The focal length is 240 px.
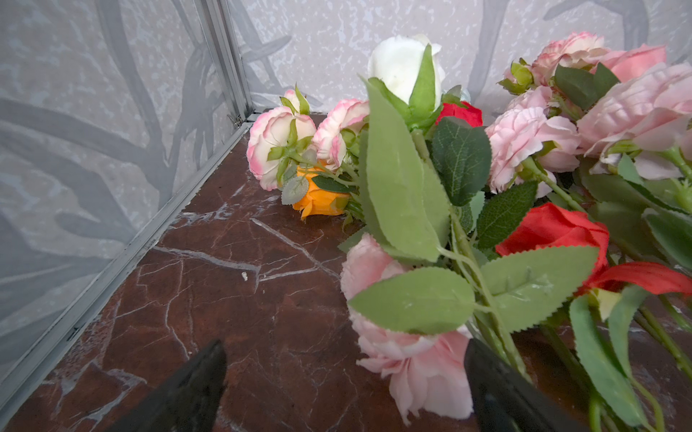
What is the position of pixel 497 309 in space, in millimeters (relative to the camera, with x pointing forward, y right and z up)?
(113, 72, -41)

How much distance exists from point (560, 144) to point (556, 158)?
0.011 m

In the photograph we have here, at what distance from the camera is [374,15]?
339 mm

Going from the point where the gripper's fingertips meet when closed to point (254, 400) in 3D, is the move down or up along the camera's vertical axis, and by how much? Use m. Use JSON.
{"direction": "down", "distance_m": 0.056}

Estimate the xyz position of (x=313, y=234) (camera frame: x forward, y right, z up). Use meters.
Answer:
(0.234, -0.030, -0.017)

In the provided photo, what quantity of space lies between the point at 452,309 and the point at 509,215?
6.5 centimetres

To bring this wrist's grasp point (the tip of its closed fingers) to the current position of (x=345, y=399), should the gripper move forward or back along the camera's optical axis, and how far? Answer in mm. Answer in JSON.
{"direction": "forward", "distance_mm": 55}

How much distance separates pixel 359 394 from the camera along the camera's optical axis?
151mm

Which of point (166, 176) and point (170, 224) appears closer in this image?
point (170, 224)

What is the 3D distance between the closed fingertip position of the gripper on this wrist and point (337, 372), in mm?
79

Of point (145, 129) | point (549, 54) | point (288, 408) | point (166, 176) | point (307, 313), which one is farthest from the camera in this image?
point (166, 176)

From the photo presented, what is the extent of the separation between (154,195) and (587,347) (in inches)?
16.79

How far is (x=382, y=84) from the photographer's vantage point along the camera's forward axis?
0.155 metres

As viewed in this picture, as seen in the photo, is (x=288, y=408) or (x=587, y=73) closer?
(x=288, y=408)

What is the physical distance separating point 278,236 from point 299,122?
0.338 feet

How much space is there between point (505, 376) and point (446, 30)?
0.399 m

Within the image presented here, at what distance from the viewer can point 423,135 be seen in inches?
6.17

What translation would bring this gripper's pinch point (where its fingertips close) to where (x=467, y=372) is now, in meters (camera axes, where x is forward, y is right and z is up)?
(0.000, 0.049, -0.007)

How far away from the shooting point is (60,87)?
0.216m

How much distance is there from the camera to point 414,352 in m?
0.099

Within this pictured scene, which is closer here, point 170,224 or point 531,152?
point 531,152

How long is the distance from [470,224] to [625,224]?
0.115m

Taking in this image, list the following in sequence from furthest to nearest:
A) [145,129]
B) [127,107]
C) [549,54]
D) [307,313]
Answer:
[145,129] > [127,107] > [549,54] > [307,313]

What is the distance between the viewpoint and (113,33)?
0.820 ft

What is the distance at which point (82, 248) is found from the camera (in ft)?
0.809

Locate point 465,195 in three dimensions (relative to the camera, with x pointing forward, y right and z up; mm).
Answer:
(134, 67, 10)

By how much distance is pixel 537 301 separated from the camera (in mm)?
108
